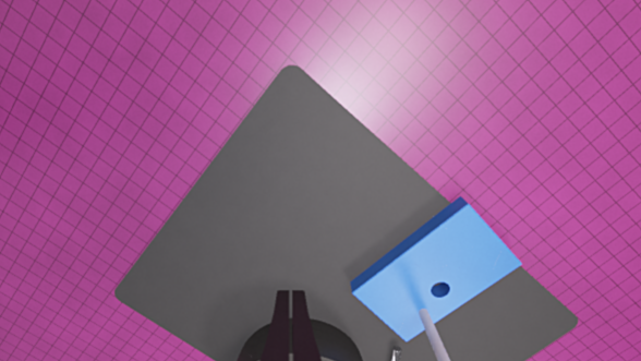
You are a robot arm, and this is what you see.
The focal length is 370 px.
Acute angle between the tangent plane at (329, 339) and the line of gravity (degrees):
4
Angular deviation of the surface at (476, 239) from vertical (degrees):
90
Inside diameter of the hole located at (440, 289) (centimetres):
1.2
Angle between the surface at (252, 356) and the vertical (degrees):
1
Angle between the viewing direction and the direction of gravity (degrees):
18
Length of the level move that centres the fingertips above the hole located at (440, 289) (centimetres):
10.9
